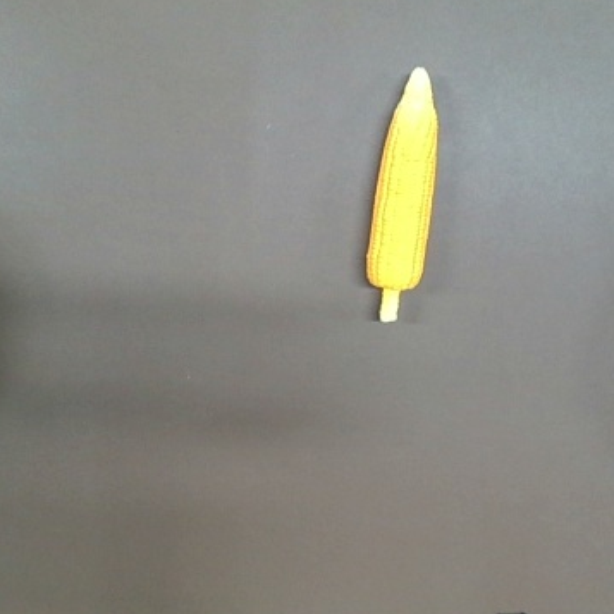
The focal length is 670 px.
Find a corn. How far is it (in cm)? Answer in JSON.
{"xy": [408, 164], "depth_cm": 53.9}
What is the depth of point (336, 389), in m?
0.63
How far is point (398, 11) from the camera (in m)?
0.54
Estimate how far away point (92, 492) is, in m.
0.67
